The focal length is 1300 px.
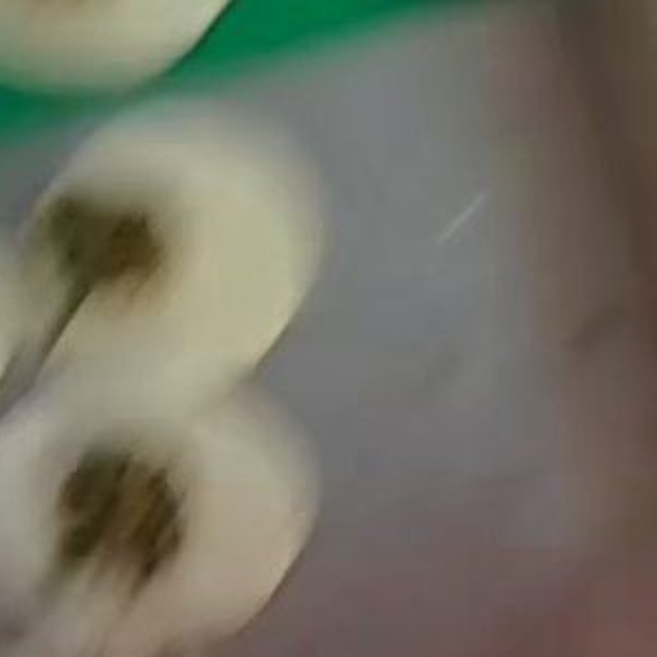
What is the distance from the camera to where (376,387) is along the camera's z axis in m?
0.44

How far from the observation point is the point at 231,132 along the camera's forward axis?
438mm

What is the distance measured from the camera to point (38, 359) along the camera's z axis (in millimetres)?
449

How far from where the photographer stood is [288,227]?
17.31 inches

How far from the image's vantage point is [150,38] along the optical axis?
44.9 cm

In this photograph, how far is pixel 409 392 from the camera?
443 mm

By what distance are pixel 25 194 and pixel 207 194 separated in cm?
7.1

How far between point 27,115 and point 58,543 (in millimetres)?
147

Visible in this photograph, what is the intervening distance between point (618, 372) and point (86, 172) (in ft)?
0.61

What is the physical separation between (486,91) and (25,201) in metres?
0.16

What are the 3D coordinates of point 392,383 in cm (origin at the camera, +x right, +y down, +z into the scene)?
(2.2, 1.9, 44.2)

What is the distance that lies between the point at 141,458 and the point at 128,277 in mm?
59

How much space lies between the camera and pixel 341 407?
444mm

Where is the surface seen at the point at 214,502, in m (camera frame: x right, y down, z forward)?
(-0.038, 0.058, 0.435)

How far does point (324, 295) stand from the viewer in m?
0.44

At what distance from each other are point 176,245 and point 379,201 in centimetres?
6.8

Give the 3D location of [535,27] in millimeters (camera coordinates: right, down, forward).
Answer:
(67, -97, 419)

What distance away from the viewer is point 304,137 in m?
0.44
